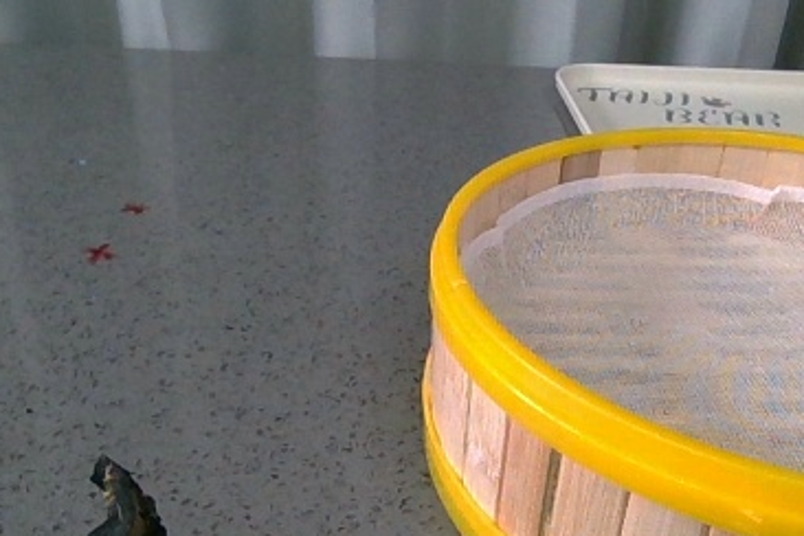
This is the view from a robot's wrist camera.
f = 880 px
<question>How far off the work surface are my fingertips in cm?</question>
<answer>10.4 centimetres</answer>
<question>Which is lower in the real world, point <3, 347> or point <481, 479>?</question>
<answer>Point <3, 347></answer>
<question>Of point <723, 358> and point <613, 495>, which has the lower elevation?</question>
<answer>Point <723, 358></answer>
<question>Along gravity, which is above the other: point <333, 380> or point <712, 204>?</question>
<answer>Point <712, 204></answer>
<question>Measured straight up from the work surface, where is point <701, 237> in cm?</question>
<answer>3.2 centimetres</answer>
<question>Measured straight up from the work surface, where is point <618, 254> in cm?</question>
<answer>3.1 centimetres</answer>
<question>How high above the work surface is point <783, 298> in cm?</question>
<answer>2.8 centimetres</answer>
